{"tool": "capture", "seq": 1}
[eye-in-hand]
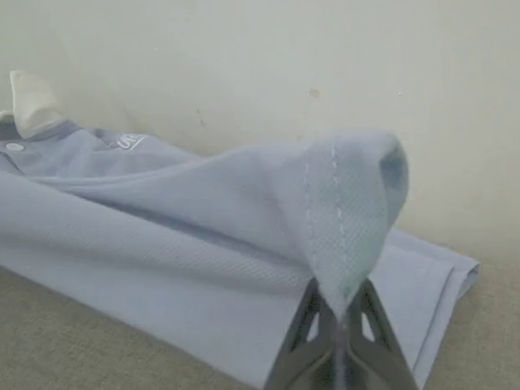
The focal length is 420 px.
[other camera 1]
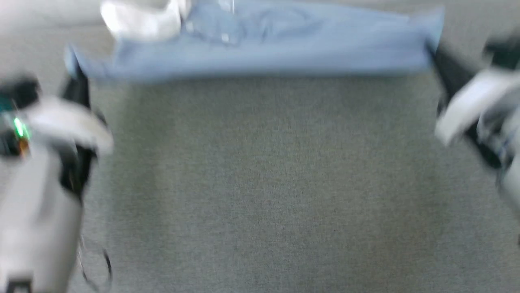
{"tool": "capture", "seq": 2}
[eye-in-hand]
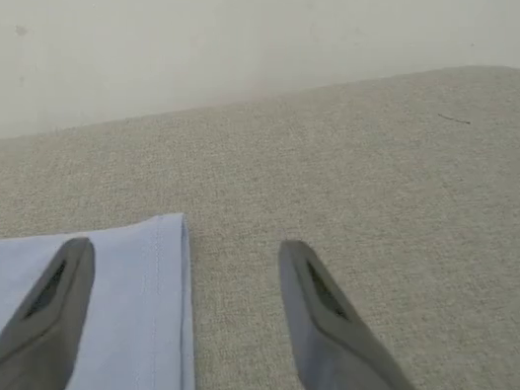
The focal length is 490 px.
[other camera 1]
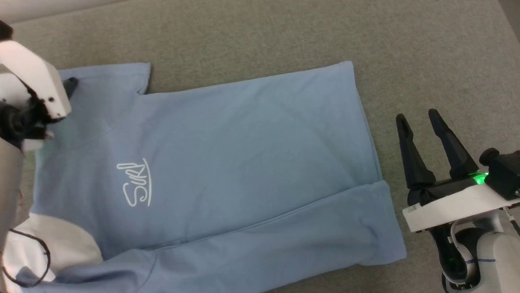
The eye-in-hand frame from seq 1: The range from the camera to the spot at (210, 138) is 47cm.
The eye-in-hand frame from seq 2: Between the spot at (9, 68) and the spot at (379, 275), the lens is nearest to the spot at (379, 275).
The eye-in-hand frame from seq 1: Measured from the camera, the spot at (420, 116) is 35cm away.
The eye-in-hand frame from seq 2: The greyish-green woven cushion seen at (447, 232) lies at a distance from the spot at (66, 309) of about 22cm.
